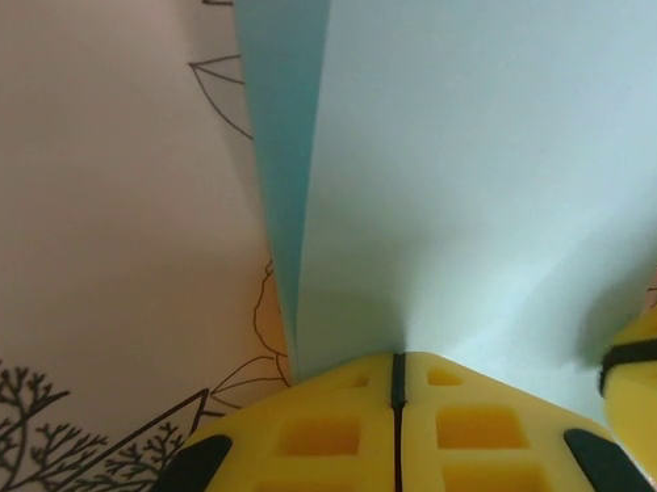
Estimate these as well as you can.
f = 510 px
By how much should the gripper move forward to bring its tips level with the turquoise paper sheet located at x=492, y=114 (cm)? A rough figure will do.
approximately 1 centimeter
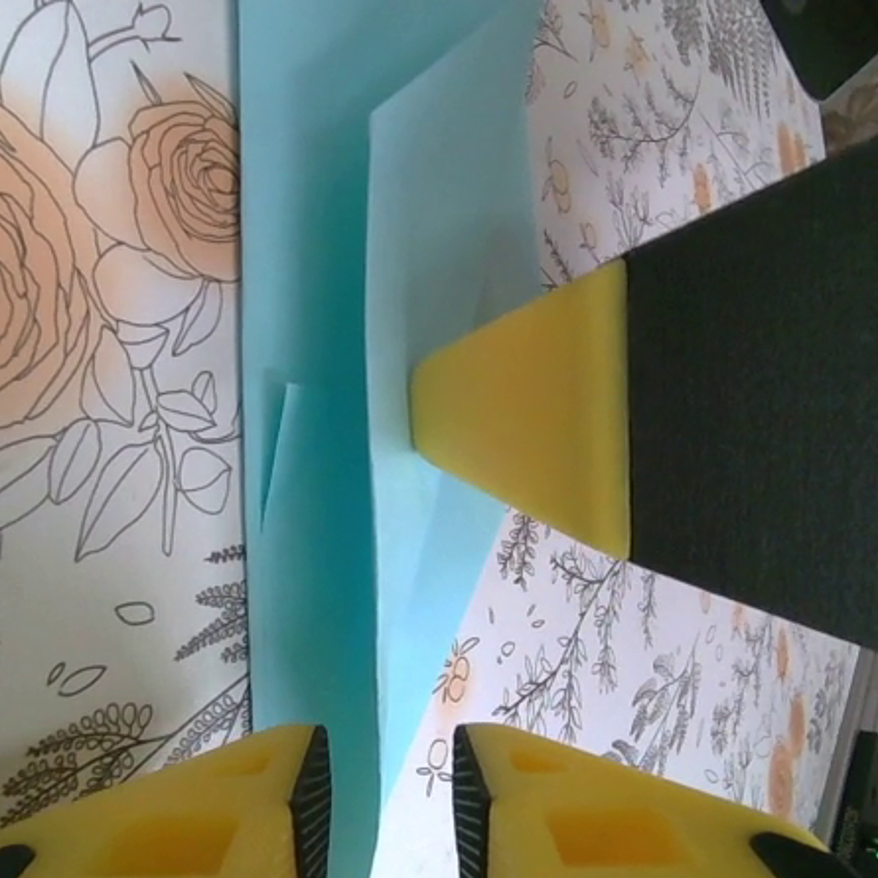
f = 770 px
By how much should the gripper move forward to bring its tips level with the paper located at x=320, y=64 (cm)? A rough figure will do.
approximately 8 centimeters
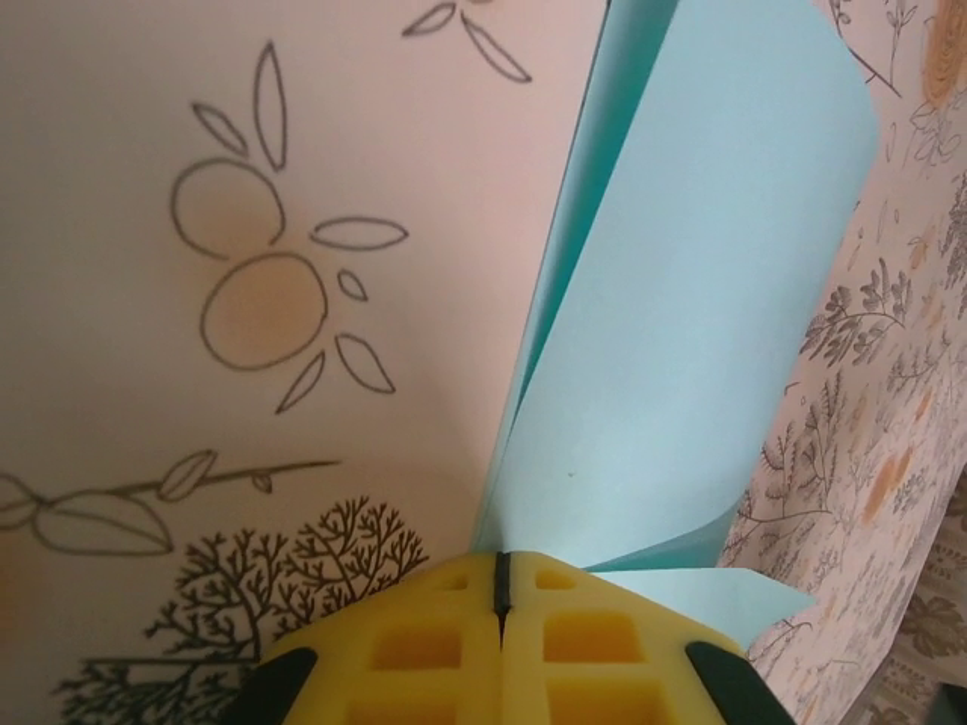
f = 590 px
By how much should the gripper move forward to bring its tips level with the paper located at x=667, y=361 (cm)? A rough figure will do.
approximately 3 centimeters
